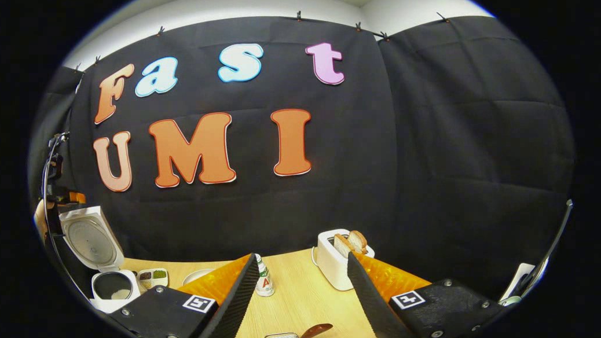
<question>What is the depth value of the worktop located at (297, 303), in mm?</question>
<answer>about 411 millimeters</answer>
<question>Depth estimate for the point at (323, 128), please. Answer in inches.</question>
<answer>about 29.9 inches</answer>
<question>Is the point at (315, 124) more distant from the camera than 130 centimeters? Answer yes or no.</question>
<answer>no</answer>
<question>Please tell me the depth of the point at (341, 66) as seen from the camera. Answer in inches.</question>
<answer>about 29.2 inches</answer>
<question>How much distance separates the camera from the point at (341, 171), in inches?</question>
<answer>about 31.9 inches</answer>
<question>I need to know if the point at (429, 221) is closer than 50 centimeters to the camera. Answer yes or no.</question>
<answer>no</answer>
